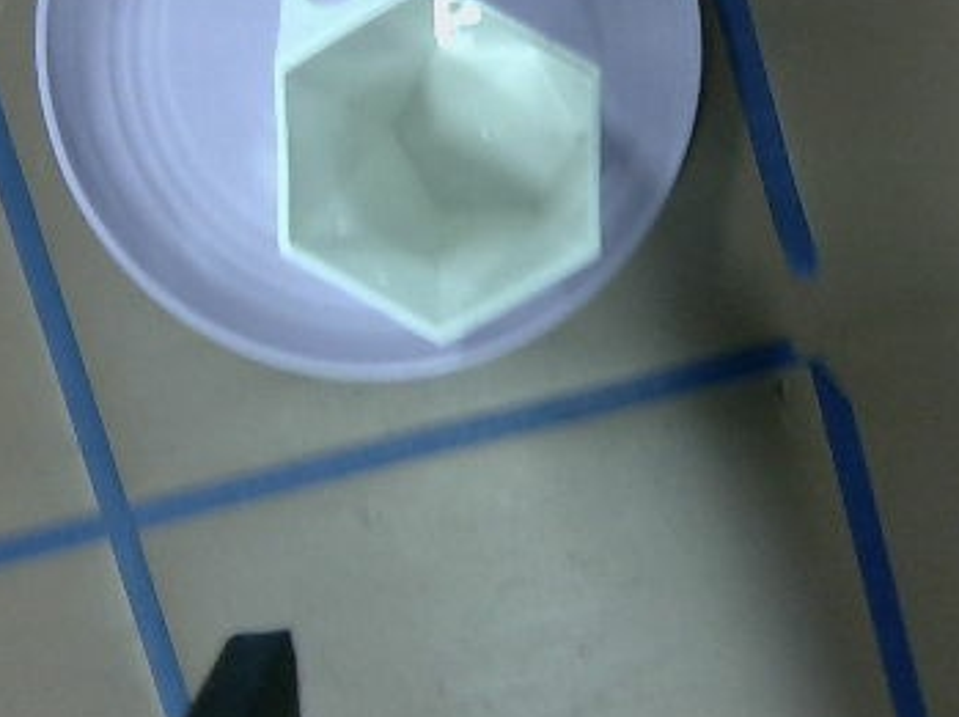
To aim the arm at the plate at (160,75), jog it 15.8 cm left and 6.6 cm up.
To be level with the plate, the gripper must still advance 27.4 cm.
